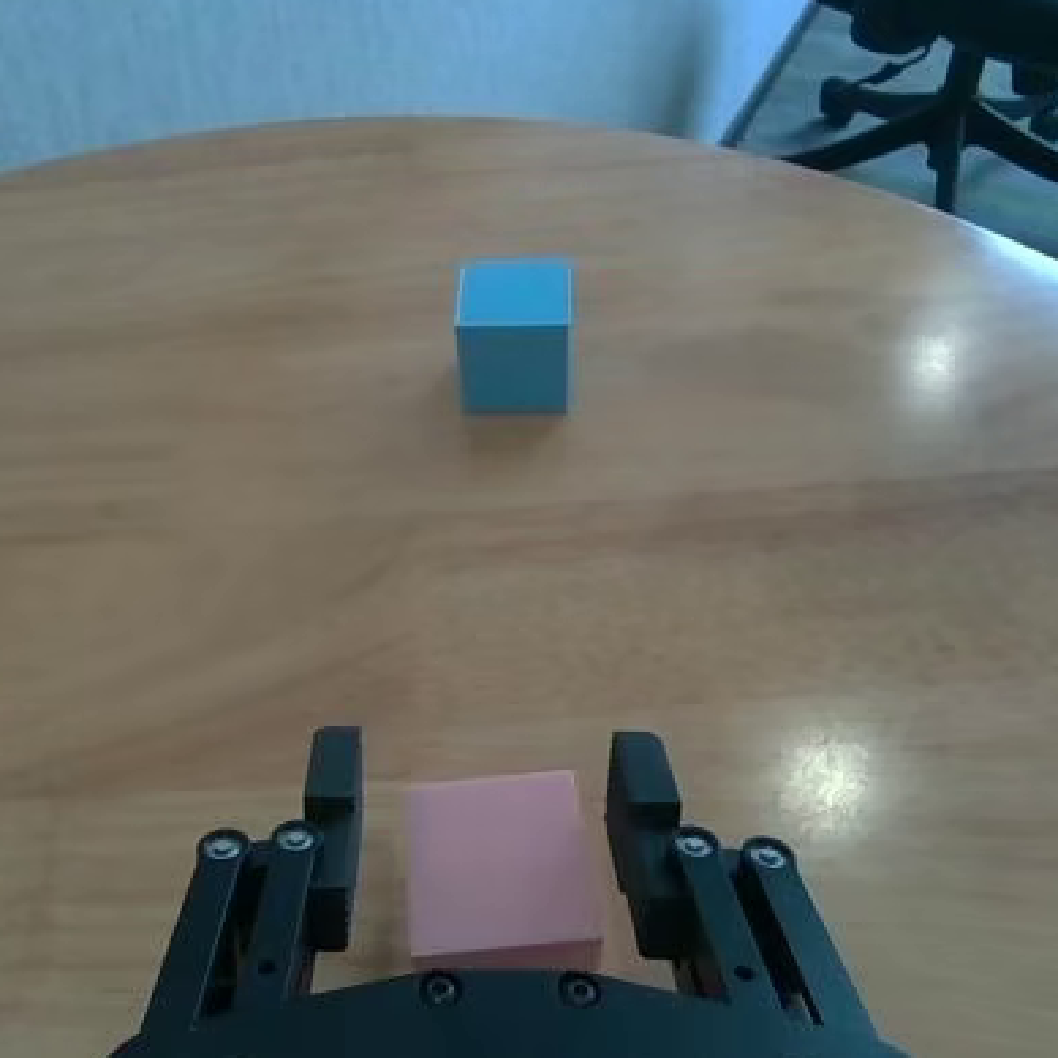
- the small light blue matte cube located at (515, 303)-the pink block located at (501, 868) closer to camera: The pink block
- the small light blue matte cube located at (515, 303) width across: 2.9 centimetres
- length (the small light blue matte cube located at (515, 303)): 4.2 centimetres
